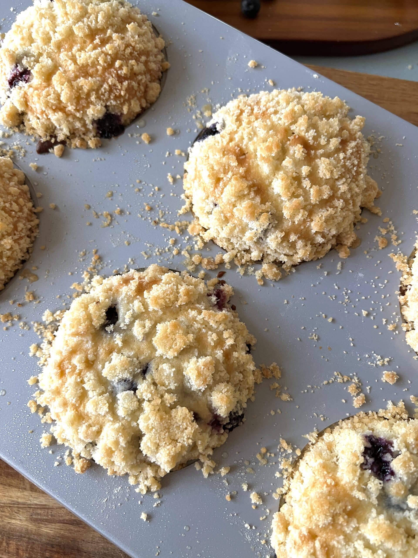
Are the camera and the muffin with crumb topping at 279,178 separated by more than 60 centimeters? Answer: no
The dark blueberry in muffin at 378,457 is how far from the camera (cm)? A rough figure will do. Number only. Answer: 23
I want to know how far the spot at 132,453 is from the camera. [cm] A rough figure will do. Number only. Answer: 23
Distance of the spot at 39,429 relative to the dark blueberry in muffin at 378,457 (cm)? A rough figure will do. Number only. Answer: 12
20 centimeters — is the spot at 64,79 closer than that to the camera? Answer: no
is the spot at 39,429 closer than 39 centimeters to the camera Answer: yes
